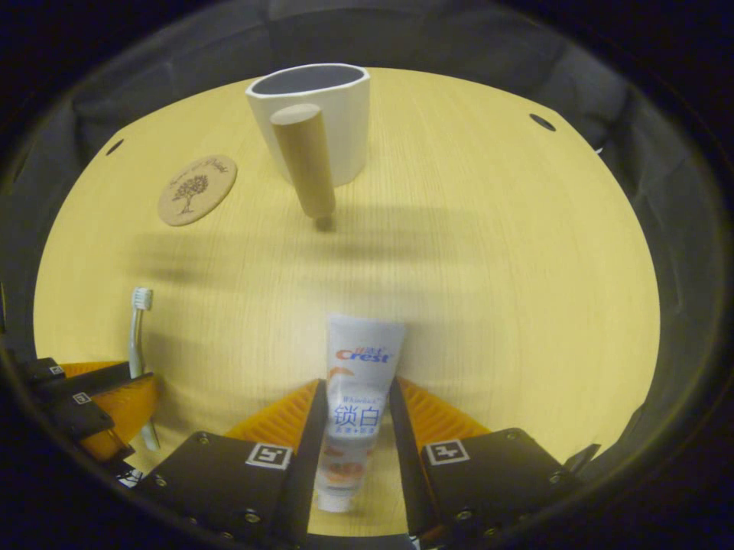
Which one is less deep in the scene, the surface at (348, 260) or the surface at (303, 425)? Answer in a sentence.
Measured from the camera, the closer of the surface at (348, 260) and the surface at (303, 425) is the surface at (303, 425).
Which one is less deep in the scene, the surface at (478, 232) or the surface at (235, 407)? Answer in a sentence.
Measured from the camera, the closer of the surface at (478, 232) and the surface at (235, 407) is the surface at (235, 407).
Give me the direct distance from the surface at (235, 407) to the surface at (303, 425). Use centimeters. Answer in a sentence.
The segment joining the surface at (235, 407) and the surface at (303, 425) has a length of 7.9 centimetres.
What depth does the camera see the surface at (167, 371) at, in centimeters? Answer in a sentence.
Seen from the camera, the surface at (167, 371) lies at a depth of 12.9 centimetres.
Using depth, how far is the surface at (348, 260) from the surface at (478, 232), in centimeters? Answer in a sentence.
The direct distance between the surface at (348, 260) and the surface at (478, 232) works out to 10.0 centimetres.
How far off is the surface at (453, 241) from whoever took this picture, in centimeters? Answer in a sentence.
The distance between the camera and the surface at (453, 241) comes out to 16.7 centimetres.
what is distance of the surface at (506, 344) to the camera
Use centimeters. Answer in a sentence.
The range from the camera to the surface at (506, 344) is 14.5 centimetres.
